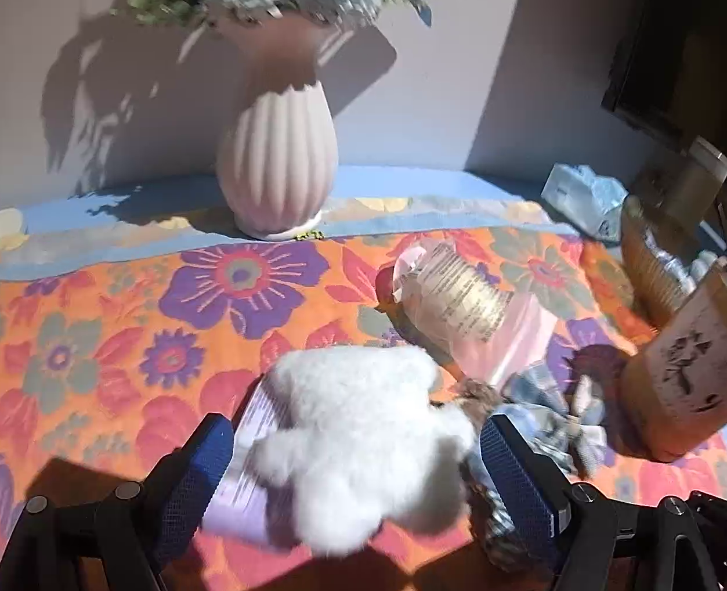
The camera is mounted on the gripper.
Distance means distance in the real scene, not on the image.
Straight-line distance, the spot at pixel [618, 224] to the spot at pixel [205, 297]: 17 in.
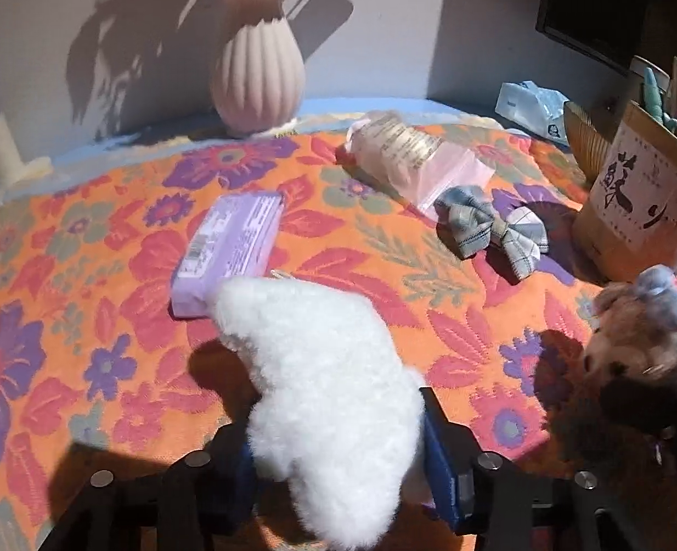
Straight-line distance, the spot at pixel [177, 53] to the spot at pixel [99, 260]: 12 in.
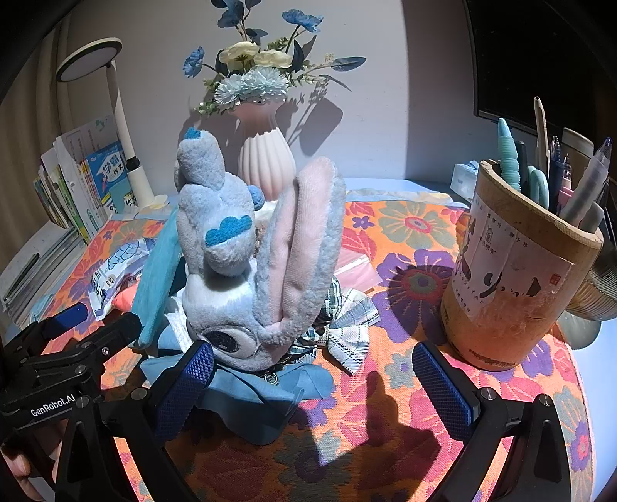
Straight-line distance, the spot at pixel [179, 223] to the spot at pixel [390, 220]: 10 in.
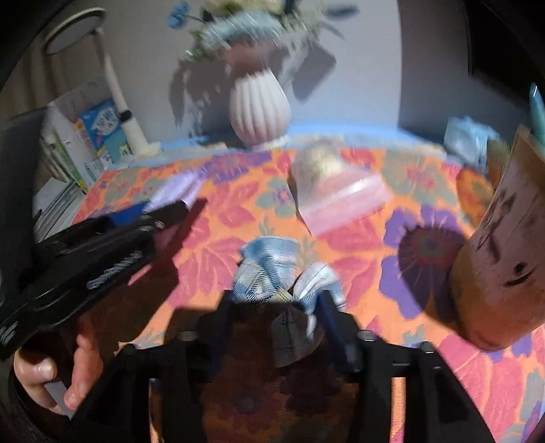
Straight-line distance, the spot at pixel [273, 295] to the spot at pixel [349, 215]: 4 in.
